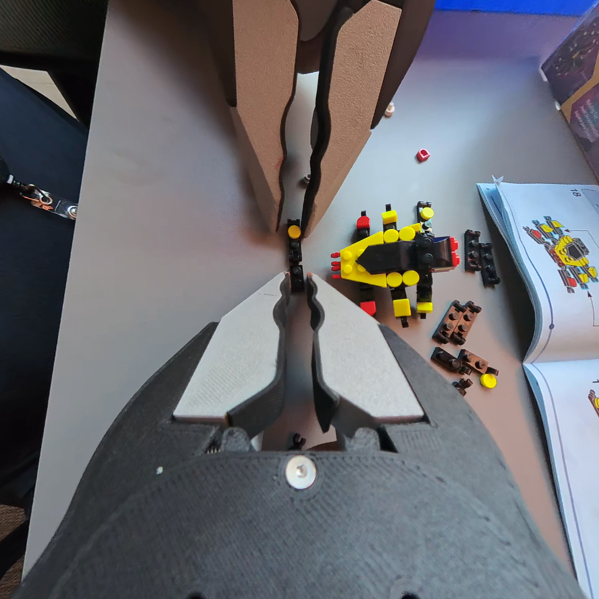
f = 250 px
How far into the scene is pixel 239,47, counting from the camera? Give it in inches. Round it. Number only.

4

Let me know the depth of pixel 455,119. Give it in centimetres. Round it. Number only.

20

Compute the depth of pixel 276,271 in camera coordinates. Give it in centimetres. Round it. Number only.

16

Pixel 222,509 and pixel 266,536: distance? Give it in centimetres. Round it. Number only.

1

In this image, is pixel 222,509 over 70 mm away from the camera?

Nope.

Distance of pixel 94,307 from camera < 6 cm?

Nope.

